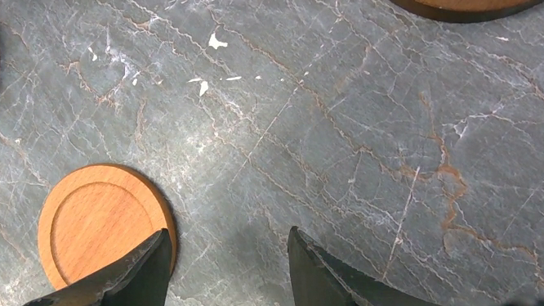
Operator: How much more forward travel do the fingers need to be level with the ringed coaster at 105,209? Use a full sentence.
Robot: Only counting the approach direction, the ringed coaster at 105,209 is forward of the fingertip plane by 4.2 cm.
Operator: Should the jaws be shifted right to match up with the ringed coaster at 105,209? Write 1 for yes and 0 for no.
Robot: 0
